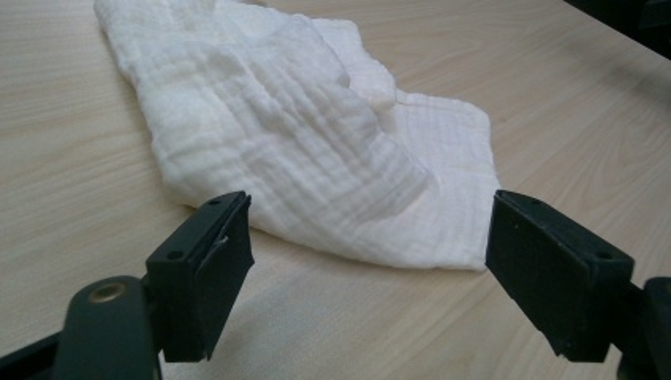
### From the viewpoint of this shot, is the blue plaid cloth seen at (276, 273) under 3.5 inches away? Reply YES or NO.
not in the image

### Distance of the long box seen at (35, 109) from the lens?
long box not found

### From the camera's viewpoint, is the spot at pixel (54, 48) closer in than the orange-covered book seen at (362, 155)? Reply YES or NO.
no orange-covered book visible

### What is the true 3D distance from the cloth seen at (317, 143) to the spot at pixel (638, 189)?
~9.7 inches

